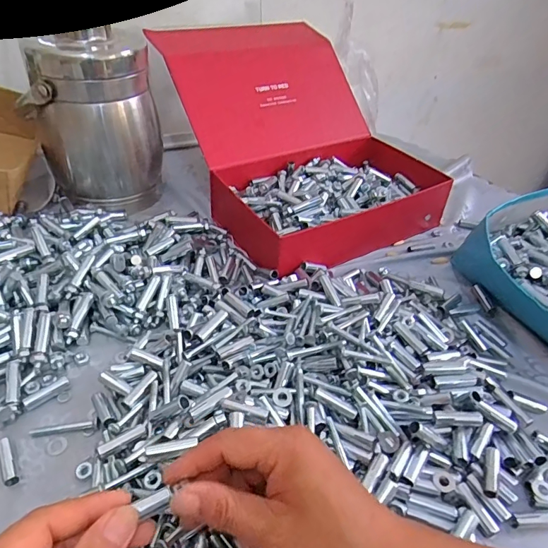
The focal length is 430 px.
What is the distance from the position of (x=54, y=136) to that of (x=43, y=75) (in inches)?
2.86

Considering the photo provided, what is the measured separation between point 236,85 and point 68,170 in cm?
26.8

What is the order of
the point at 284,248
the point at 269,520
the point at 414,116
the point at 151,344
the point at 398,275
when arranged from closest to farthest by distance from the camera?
the point at 269,520, the point at 151,344, the point at 284,248, the point at 398,275, the point at 414,116

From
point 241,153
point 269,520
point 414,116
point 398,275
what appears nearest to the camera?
point 269,520

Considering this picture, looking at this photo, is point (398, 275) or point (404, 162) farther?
point (404, 162)

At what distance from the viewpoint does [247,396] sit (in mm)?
373

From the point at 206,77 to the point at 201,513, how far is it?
57.0 cm

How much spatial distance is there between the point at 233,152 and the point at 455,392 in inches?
16.38

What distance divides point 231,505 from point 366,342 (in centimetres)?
21.2

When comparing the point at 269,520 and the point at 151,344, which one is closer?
the point at 269,520

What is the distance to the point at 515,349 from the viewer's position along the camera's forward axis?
0.47 metres

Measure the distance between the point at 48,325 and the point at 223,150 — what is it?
32.3 centimetres

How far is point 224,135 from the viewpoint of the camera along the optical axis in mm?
610

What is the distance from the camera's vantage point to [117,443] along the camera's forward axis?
341 mm

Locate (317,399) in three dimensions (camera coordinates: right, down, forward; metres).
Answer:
(0.038, 0.109, 0.376)

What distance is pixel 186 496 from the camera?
0.818 ft

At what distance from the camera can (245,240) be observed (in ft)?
1.86

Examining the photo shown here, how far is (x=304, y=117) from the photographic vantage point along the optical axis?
2.240 ft

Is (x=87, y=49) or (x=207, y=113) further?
(x=207, y=113)

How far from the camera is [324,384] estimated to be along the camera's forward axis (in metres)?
0.39

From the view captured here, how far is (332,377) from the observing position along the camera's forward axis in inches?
15.67

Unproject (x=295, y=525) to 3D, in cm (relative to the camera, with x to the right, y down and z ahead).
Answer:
(1.2, 13.8, 23.7)

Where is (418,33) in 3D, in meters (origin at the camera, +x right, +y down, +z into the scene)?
(0.364, -0.607, 1.089)
